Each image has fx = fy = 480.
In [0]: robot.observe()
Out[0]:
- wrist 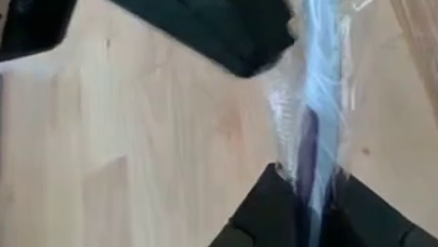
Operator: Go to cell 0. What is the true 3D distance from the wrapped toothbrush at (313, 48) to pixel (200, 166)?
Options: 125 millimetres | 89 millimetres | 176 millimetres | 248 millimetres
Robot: 176 millimetres
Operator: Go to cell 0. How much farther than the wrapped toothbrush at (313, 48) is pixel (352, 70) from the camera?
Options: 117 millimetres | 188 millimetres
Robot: 117 millimetres
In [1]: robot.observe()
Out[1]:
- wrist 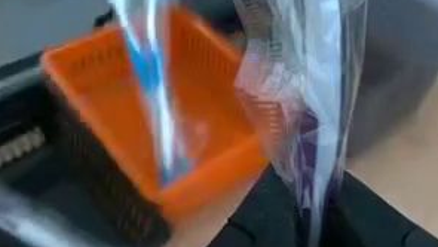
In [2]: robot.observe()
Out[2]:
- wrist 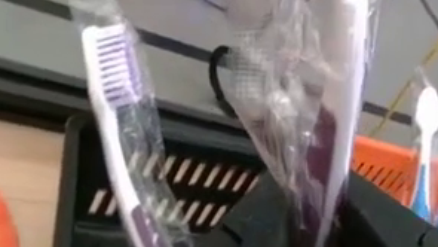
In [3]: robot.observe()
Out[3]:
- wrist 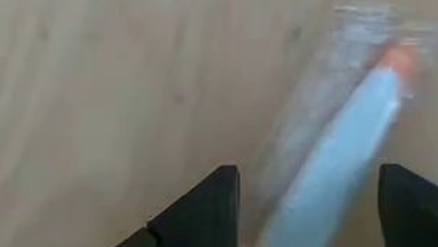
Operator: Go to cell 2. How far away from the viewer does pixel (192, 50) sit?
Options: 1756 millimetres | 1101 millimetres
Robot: 1756 millimetres
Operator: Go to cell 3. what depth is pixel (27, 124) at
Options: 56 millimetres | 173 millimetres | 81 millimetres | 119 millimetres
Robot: 119 millimetres
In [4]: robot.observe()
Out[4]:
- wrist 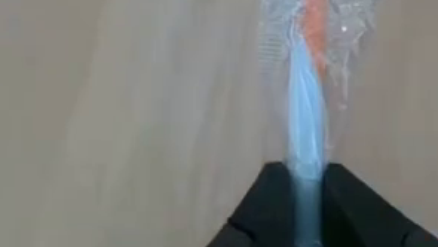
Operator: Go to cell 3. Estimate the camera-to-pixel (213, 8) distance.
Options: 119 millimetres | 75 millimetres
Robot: 119 millimetres
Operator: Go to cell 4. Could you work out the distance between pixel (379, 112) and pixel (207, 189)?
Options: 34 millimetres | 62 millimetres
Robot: 62 millimetres
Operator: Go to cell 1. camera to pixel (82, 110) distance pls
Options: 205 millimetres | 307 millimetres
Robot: 307 millimetres
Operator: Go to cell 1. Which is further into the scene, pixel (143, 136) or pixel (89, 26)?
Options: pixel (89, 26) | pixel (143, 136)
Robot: pixel (89, 26)
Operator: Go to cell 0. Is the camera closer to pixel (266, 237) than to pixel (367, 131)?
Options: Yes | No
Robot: Yes
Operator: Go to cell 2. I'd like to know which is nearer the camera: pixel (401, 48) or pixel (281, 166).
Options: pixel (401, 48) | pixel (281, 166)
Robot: pixel (281, 166)
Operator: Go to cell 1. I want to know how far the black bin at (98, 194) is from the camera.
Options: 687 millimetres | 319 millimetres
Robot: 319 millimetres
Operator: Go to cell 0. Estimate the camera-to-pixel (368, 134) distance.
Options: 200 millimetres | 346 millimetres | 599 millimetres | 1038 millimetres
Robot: 200 millimetres
